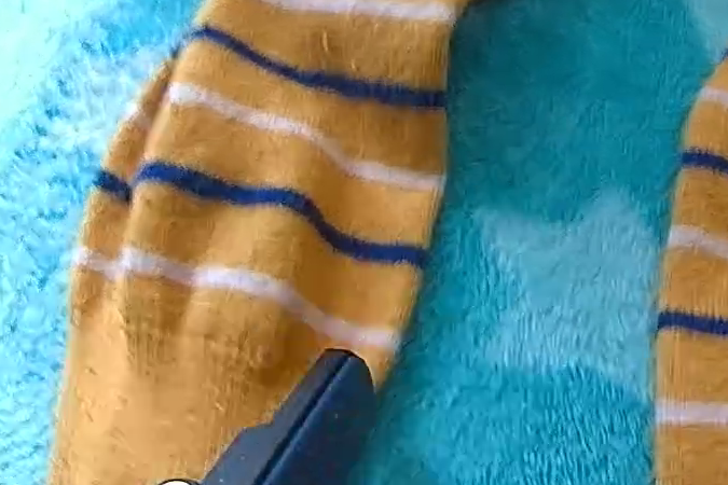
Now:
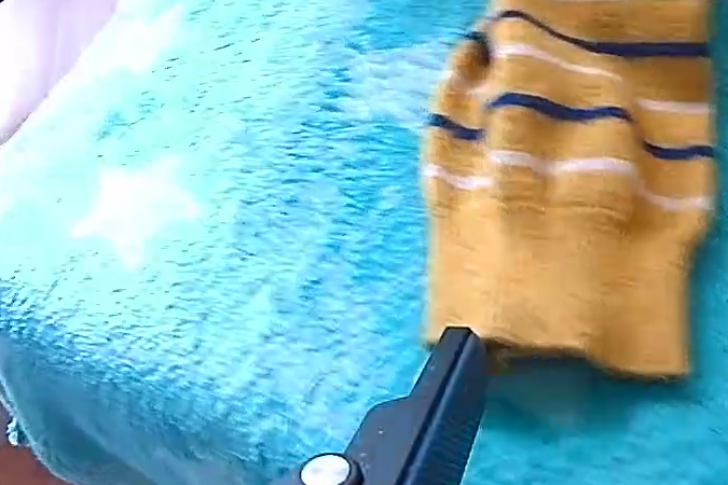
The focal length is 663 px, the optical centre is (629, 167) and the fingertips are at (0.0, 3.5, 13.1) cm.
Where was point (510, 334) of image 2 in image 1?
out of view
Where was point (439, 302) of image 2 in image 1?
[57, 442]
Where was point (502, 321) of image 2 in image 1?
out of view
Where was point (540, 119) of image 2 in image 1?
[188, 203]
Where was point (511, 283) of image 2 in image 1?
[118, 441]
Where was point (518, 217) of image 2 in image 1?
[139, 346]
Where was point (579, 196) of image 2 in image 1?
[211, 326]
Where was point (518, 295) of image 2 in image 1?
[121, 459]
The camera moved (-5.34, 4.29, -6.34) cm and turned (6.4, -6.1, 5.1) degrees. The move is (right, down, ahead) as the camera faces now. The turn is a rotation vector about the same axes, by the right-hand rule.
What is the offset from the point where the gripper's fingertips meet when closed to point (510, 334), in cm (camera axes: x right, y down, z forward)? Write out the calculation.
Match in image 1: out of view, so can't triangulate
Estimated depth ≈ 14.7 cm
Right of the camera = (x - centre x) × depth / focal length = (510 - 629) × 14.7 / 663 = -2.6 cm
Down from the camera = (y - centre y) × depth / focal length = (334 - 167) × 14.7 / 663 = 3.7 cm
Offset = (right, down, depth) - fingertips = (-2.6, 3.7, 14.7) - (0.0, 3.5, 13.1) = (-2.6, 0.2, 1.6) cm
Would the fingertips close on that exact spot? no
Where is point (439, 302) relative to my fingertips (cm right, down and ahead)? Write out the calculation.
Match in image 1: (57, 442)
Lens distortion: too large to triangulate
Estimated depth ≈ 15.3 cm
Right of the camera ≈ -4.6 cm
Down from the camera ≈ 3.3 cm
Offset = (right, down, depth) - fingertips = (-4.6, 3.3, 15.3) - (0.0, 3.5, 13.1) = (-4.6, -0.2, 2.2) cm
Would the fingertips close on that exact spot? no
